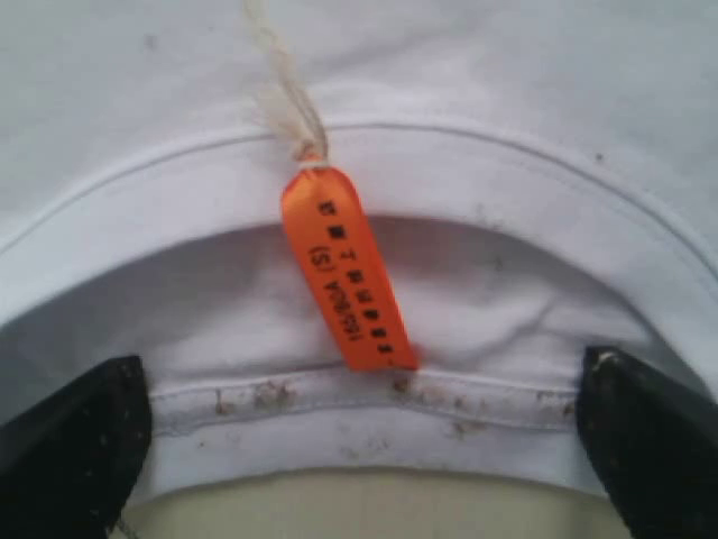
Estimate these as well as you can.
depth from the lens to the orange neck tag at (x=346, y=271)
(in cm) roughly 10.2 cm
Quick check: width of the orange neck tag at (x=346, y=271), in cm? roughly 1.4 cm
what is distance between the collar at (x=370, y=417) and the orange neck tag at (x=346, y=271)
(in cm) roughly 4.3 cm
